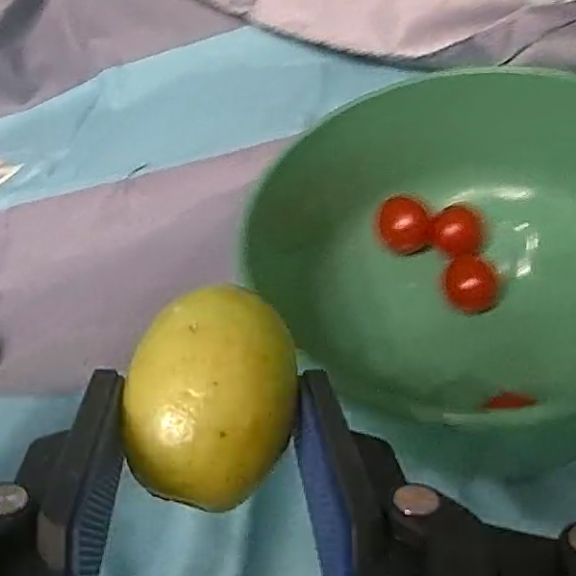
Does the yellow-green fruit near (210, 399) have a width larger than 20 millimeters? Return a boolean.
true
